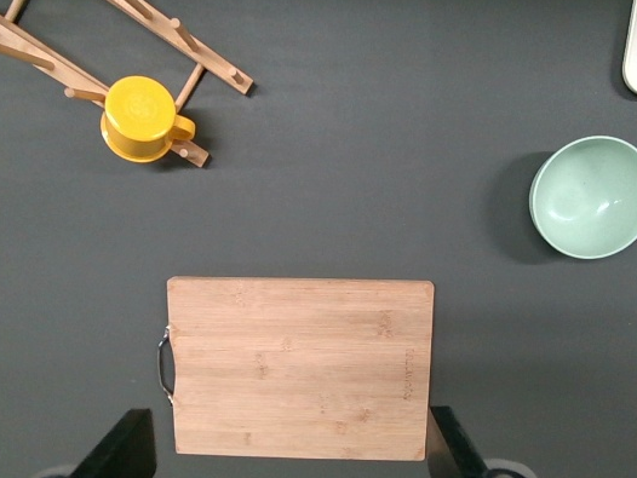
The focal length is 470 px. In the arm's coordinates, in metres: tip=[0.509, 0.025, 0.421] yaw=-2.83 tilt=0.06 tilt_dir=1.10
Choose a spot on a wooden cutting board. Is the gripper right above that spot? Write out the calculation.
Wooden cutting board: at (296, 367)
Where the gripper would land: (329, 264)
Error right in the image ≈ -0.045 m
Error up in the image ≈ -0.130 m
Image right, in the arm's axes = (cos(yaw), sin(yaw)) = (cos(-2.83), sin(-2.83)) = (-0.952, -0.307)
Image up, in the arm's axes = (-sin(yaw), cos(yaw)) = (0.307, -0.952)
Move = error right * image right + error up * image up = -0.045 * (-0.952, -0.307) + (-0.130) * (0.307, -0.952) = (0.003, 0.138) m
Goal = tip + move = (0.509, 0.025) + (0.003, 0.138) = (0.512, 0.163) m
Length of the move = sqrt(0.003^2 + 0.138^2) = 0.138 m
Lined up (within 0.02 m)? 0.138 >= 0.02, so no
